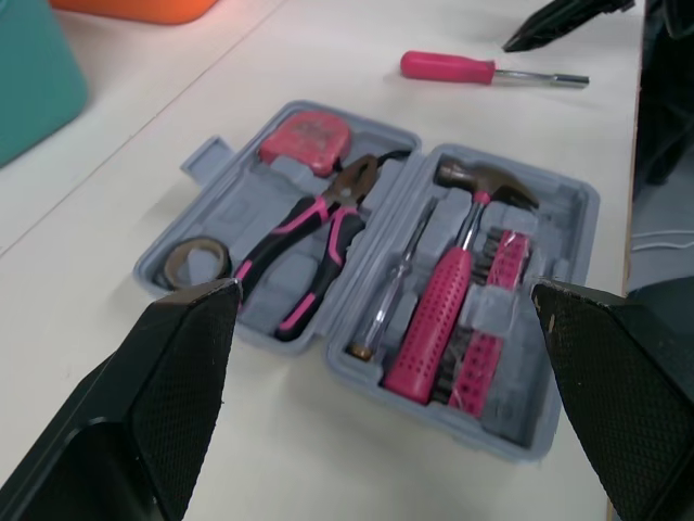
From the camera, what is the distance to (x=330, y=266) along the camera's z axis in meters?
0.26

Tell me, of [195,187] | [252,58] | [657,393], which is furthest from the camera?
[252,58]

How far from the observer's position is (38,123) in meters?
0.35

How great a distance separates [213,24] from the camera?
19.20 inches

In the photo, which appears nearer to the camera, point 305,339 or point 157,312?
point 157,312

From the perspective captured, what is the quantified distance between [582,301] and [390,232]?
19.4 cm

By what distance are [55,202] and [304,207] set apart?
0.20 metres

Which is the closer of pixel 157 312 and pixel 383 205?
pixel 157 312

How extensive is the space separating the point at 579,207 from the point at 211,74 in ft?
1.17

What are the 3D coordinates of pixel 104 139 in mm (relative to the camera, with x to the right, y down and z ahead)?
(-213, -104, 368)

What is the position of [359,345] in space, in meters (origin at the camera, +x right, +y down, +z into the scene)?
(0.005, 0.047, 0.231)

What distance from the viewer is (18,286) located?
0.912 feet

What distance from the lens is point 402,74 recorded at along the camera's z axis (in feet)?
1.35

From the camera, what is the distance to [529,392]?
0.726 ft

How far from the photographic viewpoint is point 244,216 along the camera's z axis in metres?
0.29

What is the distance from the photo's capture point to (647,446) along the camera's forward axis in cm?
6.3

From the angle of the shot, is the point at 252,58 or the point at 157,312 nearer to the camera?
the point at 157,312

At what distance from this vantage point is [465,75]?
39.2 centimetres

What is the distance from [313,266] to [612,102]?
1.046 ft

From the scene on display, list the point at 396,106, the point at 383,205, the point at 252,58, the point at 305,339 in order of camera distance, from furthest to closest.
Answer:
the point at 252,58, the point at 396,106, the point at 383,205, the point at 305,339

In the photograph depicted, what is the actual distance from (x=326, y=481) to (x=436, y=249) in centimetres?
14.5

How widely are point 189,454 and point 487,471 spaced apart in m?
0.18

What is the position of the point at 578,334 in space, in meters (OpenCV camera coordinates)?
(0.044, 0.015, 0.082)
